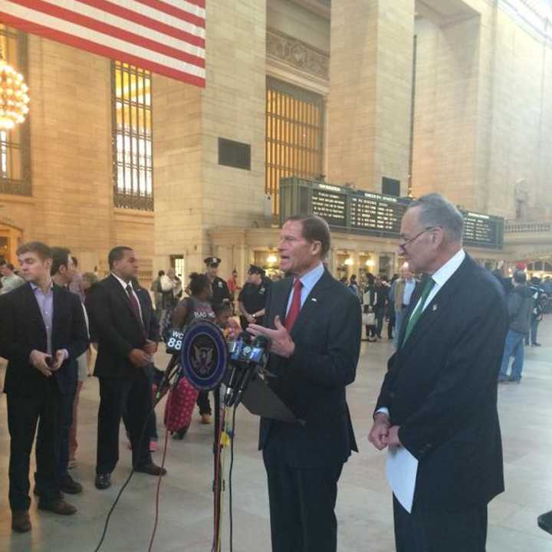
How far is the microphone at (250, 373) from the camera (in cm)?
173.7
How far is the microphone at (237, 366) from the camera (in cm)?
177.0
